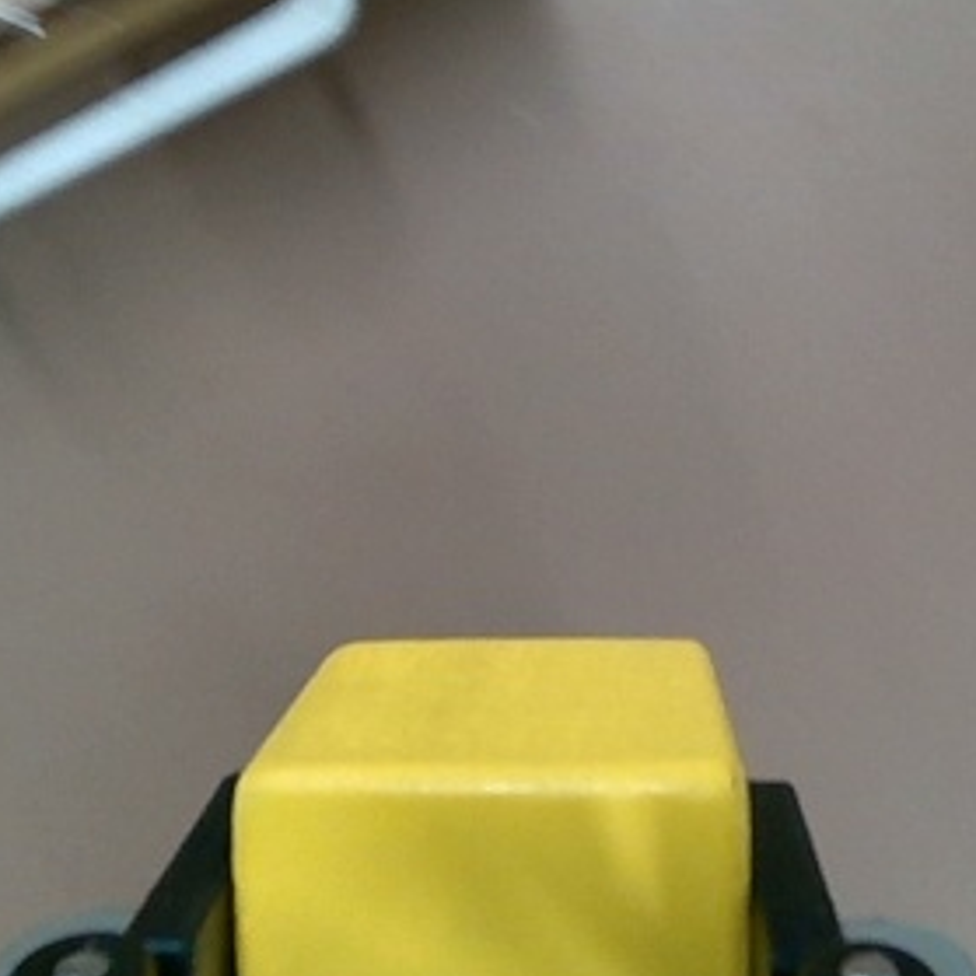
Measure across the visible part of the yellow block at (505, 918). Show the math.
Physical size: about 4.8 cm
Opposite edges: (239, 918), (746, 918)
Size in the image = 746 - 239 = 507 px
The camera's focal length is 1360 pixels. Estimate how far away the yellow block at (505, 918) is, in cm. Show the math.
Depth = focal length * physical size / size in the image = 1360 * 4.8 / 507 = 12.9 cm
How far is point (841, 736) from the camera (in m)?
0.575
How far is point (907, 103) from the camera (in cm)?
55.9
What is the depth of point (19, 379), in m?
0.572
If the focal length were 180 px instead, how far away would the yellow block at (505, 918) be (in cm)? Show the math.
Depth = focal length * physical size / size in the image = 180 * 4.8 / 507 = 1.7 cm
